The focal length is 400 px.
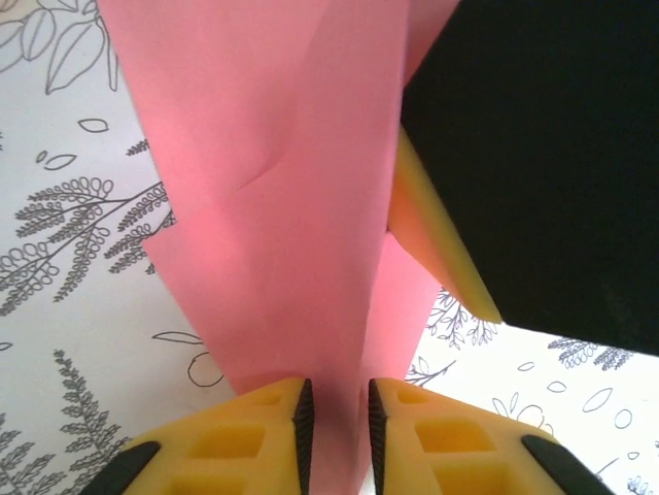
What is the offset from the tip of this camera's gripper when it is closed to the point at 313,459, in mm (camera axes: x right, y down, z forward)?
(-6, 16, 1)

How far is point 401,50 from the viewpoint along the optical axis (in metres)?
0.080

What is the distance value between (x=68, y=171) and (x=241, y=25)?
50mm

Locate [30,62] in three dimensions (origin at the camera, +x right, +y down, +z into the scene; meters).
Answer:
(-0.062, -0.038, 0.082)

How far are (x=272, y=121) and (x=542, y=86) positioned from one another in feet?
0.204

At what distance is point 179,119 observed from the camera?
0.089 meters

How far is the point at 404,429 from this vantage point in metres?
0.067

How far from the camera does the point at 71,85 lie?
0.084 m

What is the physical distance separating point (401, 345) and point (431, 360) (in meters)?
0.010

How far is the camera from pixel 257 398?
7.9 cm

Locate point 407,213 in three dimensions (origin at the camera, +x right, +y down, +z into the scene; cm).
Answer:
(1.3, -0.6, 6.8)

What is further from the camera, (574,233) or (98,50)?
(98,50)

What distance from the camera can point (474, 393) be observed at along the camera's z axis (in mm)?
106

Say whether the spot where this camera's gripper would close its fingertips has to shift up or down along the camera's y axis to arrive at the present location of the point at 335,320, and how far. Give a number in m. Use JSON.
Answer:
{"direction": "up", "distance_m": 0.018}

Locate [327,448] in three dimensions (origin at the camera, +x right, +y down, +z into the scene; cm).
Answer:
(-0.1, 4.7, 9.4)

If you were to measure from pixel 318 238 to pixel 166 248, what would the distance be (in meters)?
0.034

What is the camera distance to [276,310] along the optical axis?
9.2cm

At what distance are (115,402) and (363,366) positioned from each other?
5.6 cm

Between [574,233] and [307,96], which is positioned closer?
[574,233]

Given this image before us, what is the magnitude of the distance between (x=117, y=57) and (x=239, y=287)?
2.21 inches

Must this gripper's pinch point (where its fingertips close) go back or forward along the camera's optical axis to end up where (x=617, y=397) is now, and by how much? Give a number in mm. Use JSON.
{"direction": "forward", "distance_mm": 24}

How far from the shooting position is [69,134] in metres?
0.084

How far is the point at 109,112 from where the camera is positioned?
0.280 feet

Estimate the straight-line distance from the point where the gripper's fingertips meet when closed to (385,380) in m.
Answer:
0.013
